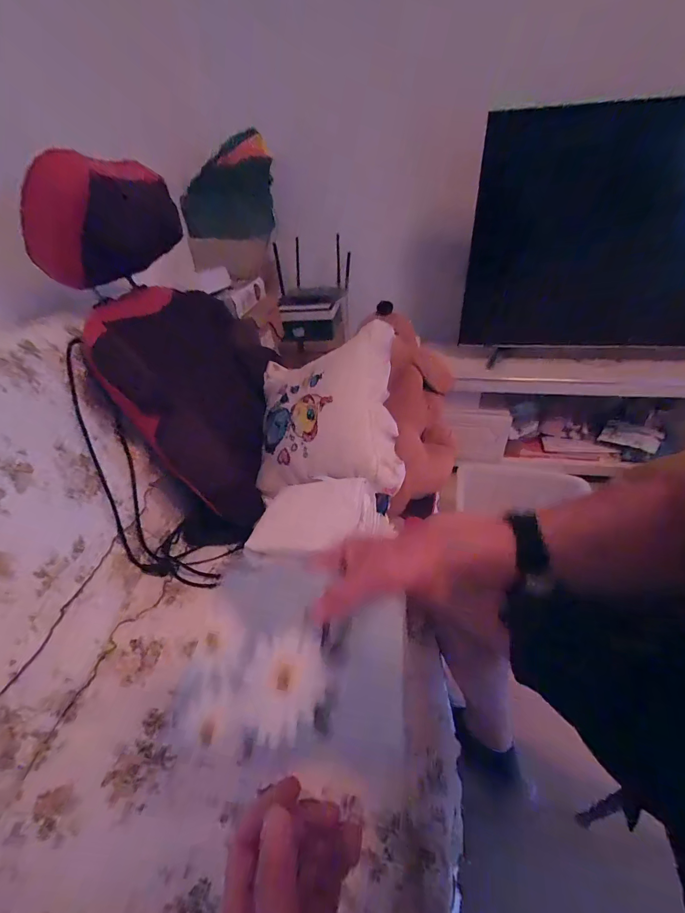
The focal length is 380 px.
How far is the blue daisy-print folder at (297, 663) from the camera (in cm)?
31.0
